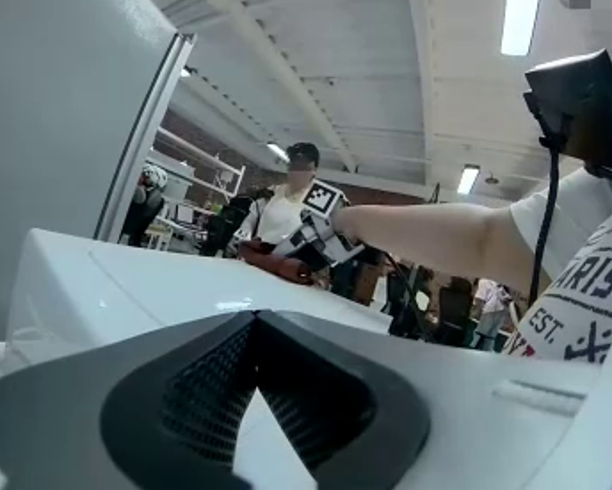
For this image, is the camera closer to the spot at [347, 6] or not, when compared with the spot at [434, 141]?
Yes.
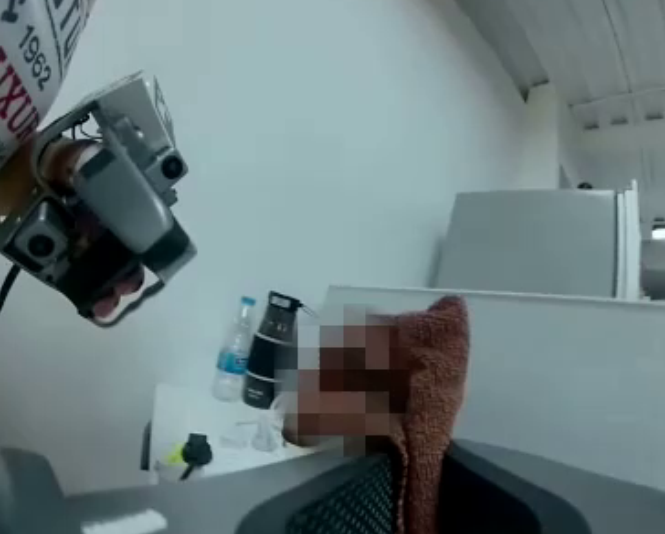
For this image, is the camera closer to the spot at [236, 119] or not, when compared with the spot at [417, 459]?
No.
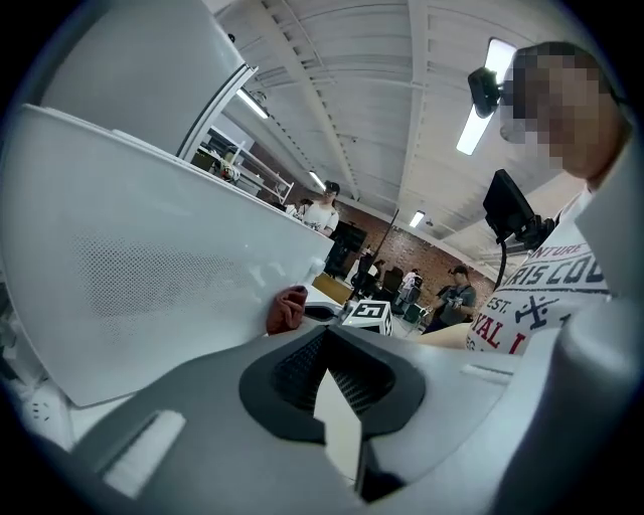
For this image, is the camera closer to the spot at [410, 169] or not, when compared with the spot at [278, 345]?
No.
